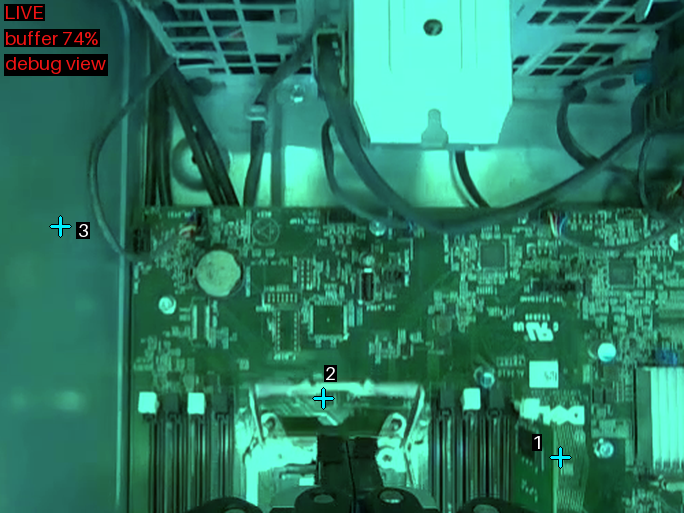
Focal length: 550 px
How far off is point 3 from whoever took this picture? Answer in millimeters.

179 millimetres.

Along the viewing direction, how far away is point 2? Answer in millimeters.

It's roughly 241 millimetres from the lens.

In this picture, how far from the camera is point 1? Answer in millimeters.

It's 246 millimetres away.

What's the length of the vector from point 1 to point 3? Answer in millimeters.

Around 227 millimetres.

